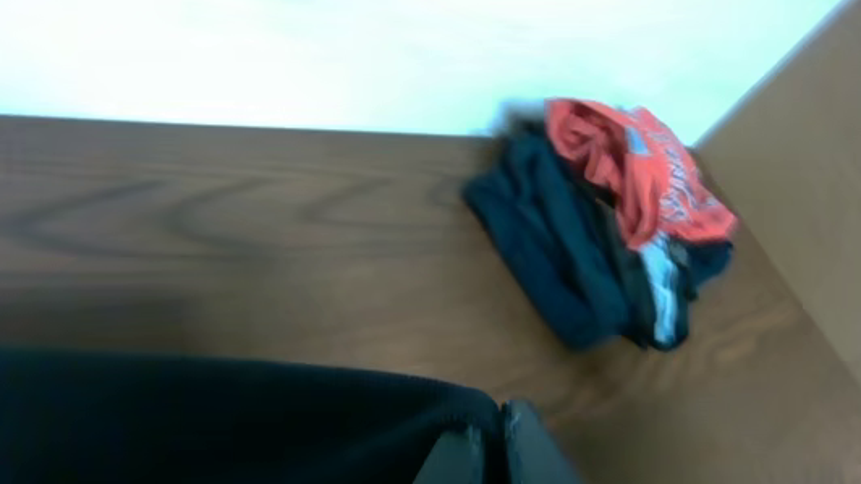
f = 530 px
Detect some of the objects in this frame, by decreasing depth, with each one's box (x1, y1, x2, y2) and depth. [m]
1. dark blue folded clothing: [686, 241, 733, 291], 0.625 m
2. red cloth: [545, 99, 736, 249], 0.525 m

